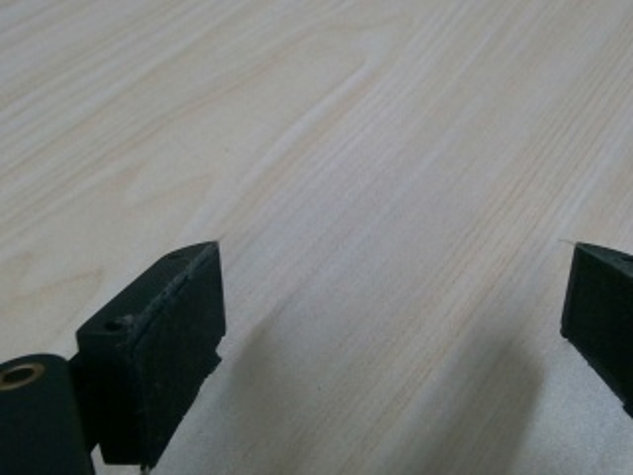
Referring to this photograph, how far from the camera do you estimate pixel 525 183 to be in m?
0.13

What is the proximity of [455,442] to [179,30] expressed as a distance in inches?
6.91

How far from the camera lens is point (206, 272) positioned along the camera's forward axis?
88 mm

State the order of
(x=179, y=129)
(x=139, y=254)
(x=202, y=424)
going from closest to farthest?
(x=202, y=424) < (x=139, y=254) < (x=179, y=129)

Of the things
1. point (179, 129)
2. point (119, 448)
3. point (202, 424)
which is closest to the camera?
point (119, 448)

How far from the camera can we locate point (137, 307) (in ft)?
0.23

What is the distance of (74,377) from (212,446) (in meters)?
0.05

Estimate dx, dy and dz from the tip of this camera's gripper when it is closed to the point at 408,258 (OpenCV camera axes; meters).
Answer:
(0.006, -0.002, 0.009)

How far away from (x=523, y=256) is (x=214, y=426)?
3.70 inches

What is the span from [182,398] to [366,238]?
2.64 inches

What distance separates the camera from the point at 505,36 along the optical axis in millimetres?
161

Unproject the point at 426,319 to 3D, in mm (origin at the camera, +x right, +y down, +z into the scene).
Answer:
(30, 22, 113)

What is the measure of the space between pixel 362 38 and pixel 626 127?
10.0cm

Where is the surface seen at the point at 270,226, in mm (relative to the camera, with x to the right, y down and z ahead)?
(-13, -3, 131)

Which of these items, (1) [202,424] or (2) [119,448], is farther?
(1) [202,424]

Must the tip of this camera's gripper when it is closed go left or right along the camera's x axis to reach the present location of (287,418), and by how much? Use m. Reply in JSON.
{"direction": "left", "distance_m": 0.027}

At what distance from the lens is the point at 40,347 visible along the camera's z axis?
0.12m

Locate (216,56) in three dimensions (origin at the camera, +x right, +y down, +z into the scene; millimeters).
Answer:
(-38, -69, 167)

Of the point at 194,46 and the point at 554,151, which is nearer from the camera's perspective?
the point at 554,151

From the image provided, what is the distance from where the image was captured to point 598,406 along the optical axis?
9.9 cm

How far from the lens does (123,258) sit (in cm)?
13.0

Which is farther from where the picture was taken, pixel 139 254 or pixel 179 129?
pixel 179 129

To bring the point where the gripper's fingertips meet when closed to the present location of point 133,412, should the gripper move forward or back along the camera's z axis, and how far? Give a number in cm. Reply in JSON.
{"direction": "back", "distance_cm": 4.5}

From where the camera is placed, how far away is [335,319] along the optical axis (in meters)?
0.12

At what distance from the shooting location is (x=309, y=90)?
15.5cm

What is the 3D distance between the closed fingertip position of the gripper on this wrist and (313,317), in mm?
25

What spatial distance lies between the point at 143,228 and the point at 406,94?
0.322ft
